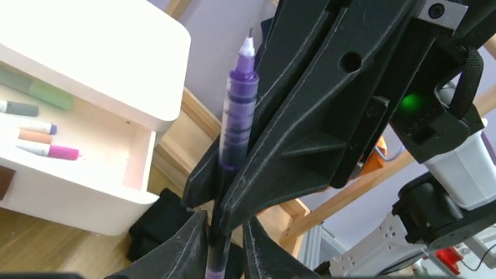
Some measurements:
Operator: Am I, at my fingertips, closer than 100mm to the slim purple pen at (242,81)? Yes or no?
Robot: Yes
